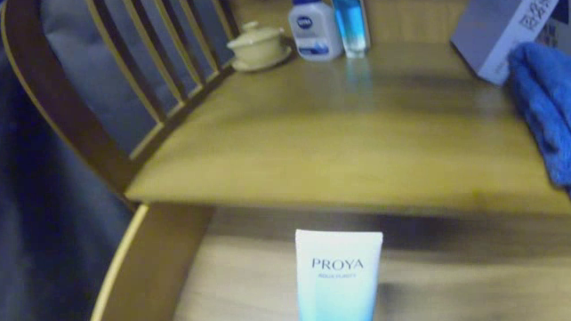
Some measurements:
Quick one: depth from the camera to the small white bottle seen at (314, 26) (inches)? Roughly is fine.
Approximately 14 in.
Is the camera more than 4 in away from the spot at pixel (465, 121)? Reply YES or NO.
YES.
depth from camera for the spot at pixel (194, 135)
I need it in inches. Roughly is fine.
Approximately 12 in.
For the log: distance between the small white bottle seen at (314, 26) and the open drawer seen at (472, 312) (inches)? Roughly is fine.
Approximately 16 in.
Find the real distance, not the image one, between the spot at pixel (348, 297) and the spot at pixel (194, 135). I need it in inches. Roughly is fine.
Approximately 10 in.
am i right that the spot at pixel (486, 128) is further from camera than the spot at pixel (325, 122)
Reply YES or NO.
NO.
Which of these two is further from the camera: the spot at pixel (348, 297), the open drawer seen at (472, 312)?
The open drawer seen at (472, 312).
